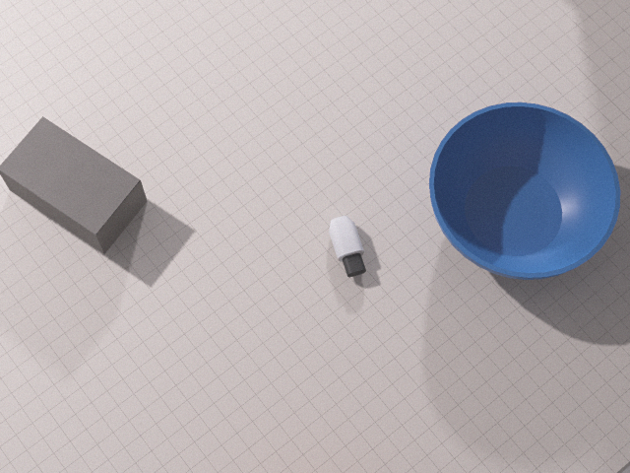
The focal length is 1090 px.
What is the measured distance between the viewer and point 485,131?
710mm

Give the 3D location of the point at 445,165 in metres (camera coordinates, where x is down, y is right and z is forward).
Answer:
(-0.046, 0.083, 0.700)

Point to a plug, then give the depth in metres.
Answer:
(347, 245), 0.692 metres

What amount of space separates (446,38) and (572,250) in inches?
7.04

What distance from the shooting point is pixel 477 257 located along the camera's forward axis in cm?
65.9

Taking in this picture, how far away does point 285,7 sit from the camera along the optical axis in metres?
0.770

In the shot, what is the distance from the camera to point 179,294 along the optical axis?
691 mm

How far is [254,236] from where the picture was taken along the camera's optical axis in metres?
0.707

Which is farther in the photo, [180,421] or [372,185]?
[372,185]

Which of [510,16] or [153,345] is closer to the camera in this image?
[153,345]

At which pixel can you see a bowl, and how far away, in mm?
[524, 190], 717 mm

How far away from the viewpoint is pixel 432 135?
2.413ft

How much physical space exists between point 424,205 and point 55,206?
0.773ft

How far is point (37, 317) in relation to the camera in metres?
0.684

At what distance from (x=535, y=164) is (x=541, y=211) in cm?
3.2

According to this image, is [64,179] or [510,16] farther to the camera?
[510,16]

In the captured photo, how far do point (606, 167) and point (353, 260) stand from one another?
0.555ft

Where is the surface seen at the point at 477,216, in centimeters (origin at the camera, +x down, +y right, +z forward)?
(-1.3, 10.6, 71.0)

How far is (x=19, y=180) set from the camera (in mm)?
681
